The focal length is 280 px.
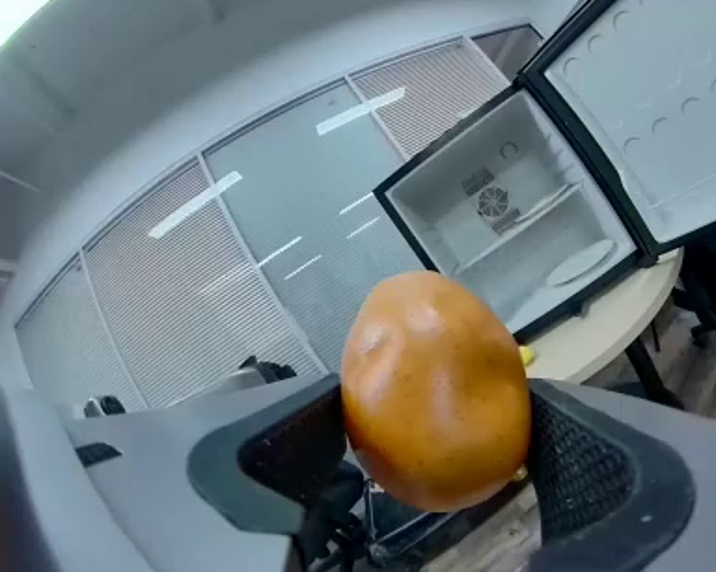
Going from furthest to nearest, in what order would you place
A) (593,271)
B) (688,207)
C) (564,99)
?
(593,271), (564,99), (688,207)

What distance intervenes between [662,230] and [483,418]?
0.544 m

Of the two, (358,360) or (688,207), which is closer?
(358,360)

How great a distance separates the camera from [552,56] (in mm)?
308

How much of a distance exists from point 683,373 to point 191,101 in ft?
10.587

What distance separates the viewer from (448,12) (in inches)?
66.40

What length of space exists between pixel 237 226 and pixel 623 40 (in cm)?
181.3

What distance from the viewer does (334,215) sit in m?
1.618

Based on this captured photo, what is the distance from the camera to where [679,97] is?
0.594ft

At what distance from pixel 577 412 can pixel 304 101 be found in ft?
6.904

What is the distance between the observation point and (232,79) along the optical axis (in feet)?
5.651

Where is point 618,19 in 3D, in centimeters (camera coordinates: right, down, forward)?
(36.8, -40.4, 18.9)

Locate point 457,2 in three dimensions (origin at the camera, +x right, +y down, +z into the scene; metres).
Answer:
(0.742, -2.564, 1.685)

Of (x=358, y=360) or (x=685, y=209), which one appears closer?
(x=358, y=360)

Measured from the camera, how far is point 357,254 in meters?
1.596

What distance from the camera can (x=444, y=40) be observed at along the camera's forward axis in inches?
65.50

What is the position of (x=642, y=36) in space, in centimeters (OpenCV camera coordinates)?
(39.7, -36.8, 17.5)

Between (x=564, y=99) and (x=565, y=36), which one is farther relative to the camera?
(x=564, y=99)

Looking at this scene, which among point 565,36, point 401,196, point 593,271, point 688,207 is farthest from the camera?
point 401,196

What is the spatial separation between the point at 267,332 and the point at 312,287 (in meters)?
0.350

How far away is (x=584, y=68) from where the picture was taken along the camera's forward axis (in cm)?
27.9

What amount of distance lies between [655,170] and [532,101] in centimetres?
27.4

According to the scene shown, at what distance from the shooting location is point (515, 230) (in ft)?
1.752
